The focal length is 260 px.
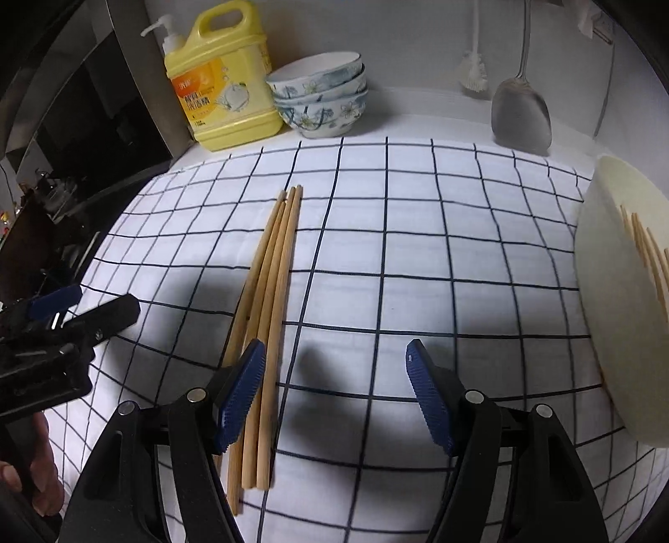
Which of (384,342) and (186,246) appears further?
(186,246)

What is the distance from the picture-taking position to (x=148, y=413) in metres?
0.063

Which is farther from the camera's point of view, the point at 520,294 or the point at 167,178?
the point at 167,178

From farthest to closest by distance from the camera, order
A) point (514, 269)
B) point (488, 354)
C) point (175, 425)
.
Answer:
point (514, 269), point (488, 354), point (175, 425)

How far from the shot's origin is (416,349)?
0.351 feet

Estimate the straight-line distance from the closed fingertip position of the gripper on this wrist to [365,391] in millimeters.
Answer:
26

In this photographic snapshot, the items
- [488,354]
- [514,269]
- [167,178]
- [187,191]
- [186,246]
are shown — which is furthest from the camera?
[167,178]

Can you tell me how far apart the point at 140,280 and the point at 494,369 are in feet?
0.970

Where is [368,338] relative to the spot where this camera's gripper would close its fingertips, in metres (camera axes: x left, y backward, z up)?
(-0.018, -0.016, 0.005)

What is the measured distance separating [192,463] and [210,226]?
0.216m

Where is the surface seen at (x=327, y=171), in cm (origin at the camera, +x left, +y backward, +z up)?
(0.8, -23.1, 11.0)

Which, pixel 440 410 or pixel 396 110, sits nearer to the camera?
pixel 440 410

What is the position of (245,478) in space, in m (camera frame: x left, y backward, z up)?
(0.049, -0.105, -0.106)

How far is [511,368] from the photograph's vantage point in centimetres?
12.1

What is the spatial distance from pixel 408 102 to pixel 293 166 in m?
0.210

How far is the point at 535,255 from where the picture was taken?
0.515 ft

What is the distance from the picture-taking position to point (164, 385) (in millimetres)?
140

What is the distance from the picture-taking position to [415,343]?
112 mm

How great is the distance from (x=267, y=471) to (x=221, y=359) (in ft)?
0.247

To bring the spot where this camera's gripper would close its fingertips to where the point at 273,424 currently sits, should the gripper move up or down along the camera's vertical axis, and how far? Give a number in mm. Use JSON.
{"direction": "down", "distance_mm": 41}

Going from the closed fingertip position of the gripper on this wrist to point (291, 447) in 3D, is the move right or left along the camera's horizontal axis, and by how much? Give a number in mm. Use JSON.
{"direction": "left", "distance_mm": 25}

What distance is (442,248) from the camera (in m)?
0.171

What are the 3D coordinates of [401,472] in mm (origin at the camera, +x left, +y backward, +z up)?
(-34, -102, -95)

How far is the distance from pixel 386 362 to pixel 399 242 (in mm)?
87

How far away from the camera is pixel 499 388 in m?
0.117

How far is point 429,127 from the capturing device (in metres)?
0.281

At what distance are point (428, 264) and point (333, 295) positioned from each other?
67 mm
